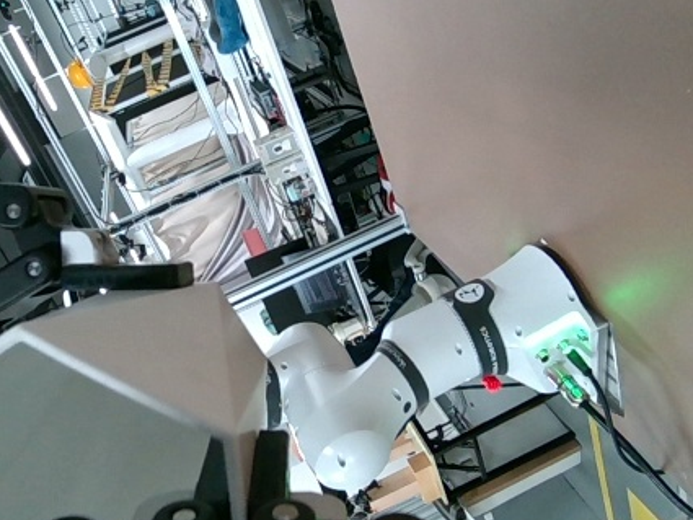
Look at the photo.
the spot at [538, 263]-the spot at [139, 491] closer to camera = the spot at [139, 491]
measured depth of the spot at [574, 211] = 75.5 cm
real distance the spot at [132, 334] to the spot at [13, 233] = 9.9 cm
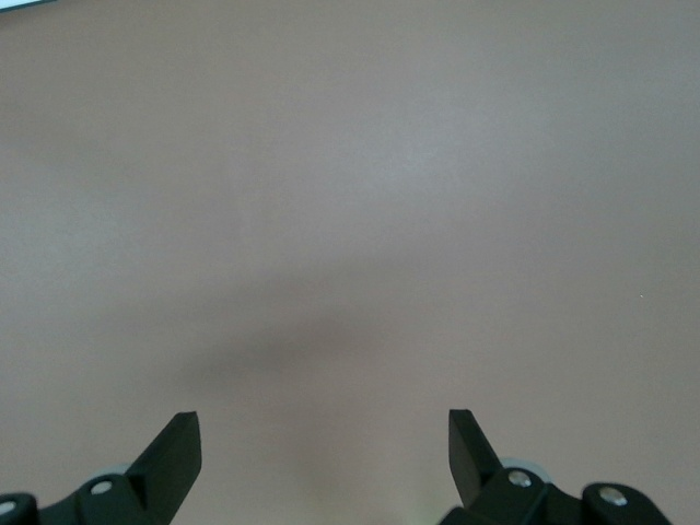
measured depth of the spot at [623, 131] = 59.0 cm
real distance the spot at [669, 84] to the spot at [299, 51] = 51.5 cm
